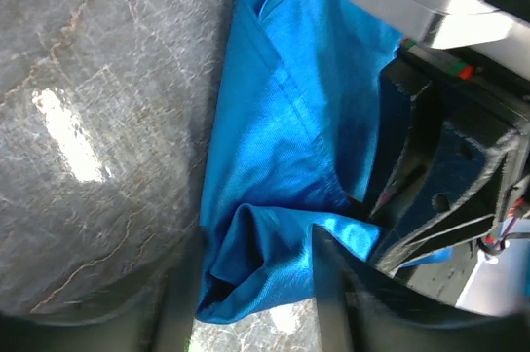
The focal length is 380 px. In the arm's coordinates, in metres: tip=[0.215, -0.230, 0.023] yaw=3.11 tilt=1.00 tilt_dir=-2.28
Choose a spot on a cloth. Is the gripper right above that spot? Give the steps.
Cloth: pixel (291, 152)
Where the gripper would land: (237, 230)
Gap right in the picture ≈ 0.033 m
Gap up in the picture ≈ 0.030 m
Picture right, in the arm's axes = (cos(yaw), sin(yaw)) = (cos(3.11), sin(3.11)) = (-1.000, 0.032)
Picture up, in the arm's axes = (-sin(yaw), cos(yaw)) = (-0.032, -1.000)
Move = gap right × picture right + gap up × picture up = 0.033 × (-1.000, 0.032) + 0.030 × (-0.032, -1.000) = (-0.034, -0.029) m
New position = tip + move = (0.215, -0.230) + (-0.034, -0.029) = (0.181, -0.259) m
Distance to move = √((-0.034)² + (-0.029)²) = 0.045 m
Lined up (within 0.02 m)? 0.045 ≥ 0.02, so no
